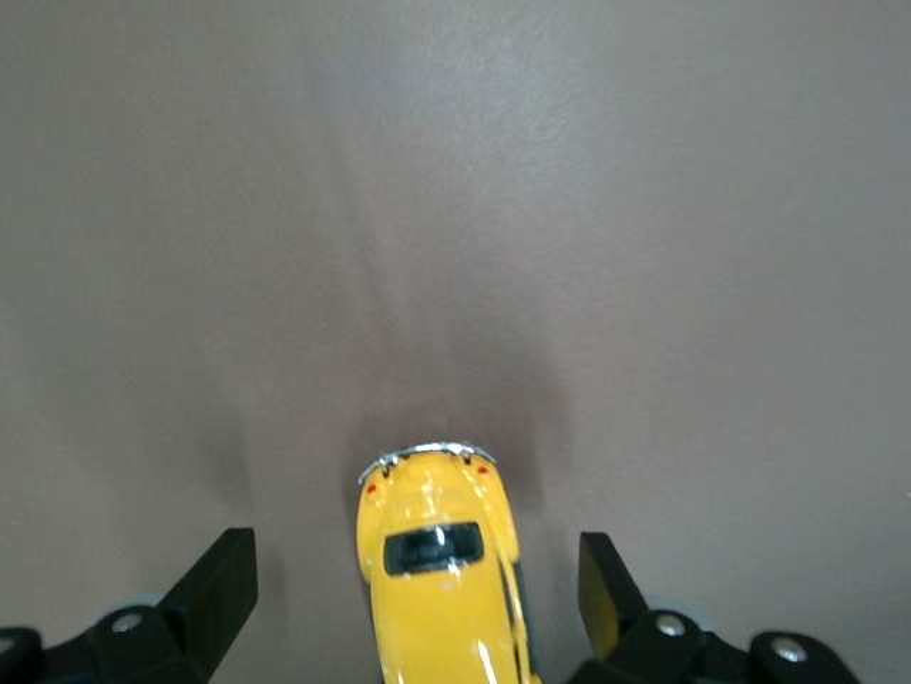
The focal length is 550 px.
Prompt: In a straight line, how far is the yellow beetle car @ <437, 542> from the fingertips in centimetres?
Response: 1.9

